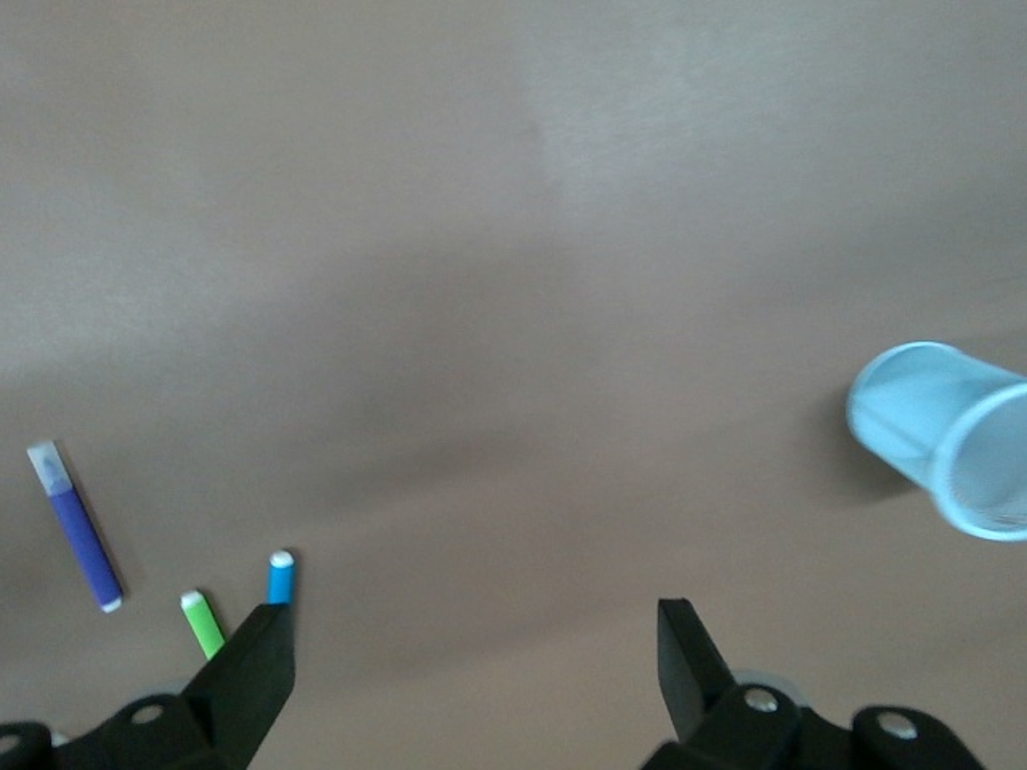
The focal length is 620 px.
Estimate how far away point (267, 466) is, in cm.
43.4
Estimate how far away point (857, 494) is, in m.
0.427
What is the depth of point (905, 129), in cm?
35.9
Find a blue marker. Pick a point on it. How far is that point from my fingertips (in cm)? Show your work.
Where the fingertips would meet: pixel (476, 613), depth ≈ 16.4 cm
Blue marker: pixel (52, 472), depth ≈ 43.5 cm
Ahead = object depth - fingertip depth = 43.5 - 16.4 = 27.1 cm
Right of the fingertips ≈ -31.8 cm
Down from the fingertips ≈ 0.0 cm
Total distance = √(ahead² + right² + down²) = √(27.1² + (-31.8)² + 0.0²) = 41.8 cm
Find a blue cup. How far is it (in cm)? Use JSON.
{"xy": [939, 413], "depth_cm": 33.3}
